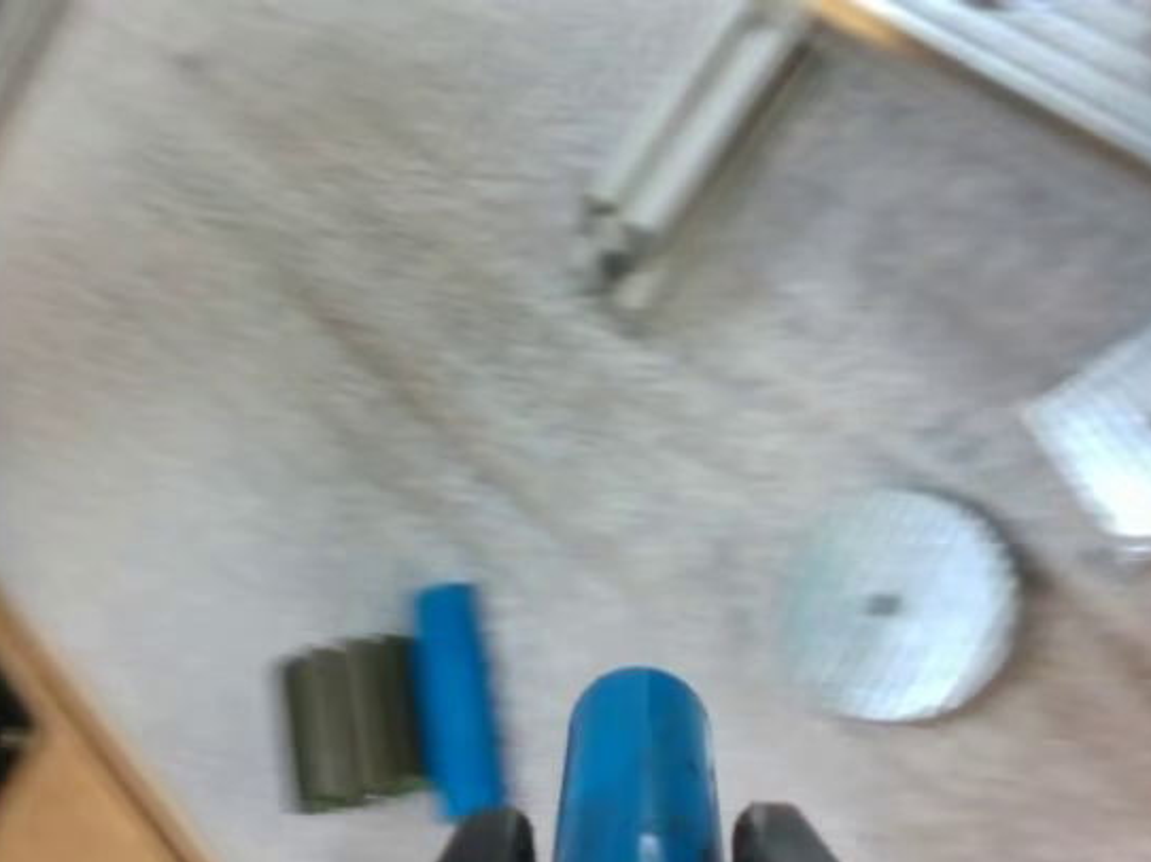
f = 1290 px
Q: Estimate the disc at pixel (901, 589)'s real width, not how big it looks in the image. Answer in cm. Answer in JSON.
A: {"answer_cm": 4.8}
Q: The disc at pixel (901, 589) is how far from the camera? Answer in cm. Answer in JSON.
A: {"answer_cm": 27.3}
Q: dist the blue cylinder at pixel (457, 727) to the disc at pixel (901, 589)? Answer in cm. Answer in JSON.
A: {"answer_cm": 12.8}
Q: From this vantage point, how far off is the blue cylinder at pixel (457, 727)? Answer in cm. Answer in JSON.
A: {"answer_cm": 34.4}
